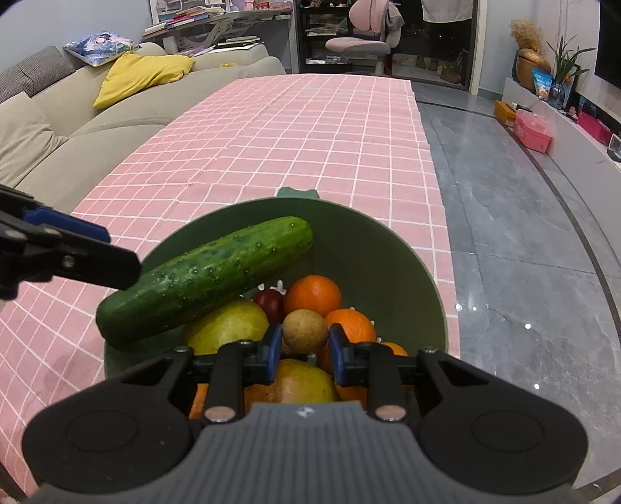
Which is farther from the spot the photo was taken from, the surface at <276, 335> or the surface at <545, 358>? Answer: The surface at <545, 358>.
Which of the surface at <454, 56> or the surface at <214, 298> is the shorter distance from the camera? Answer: The surface at <214, 298>.
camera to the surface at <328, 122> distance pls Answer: 511 mm.
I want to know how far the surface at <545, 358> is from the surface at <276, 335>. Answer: 807 mm.
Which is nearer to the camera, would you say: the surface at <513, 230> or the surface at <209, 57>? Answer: The surface at <513, 230>.
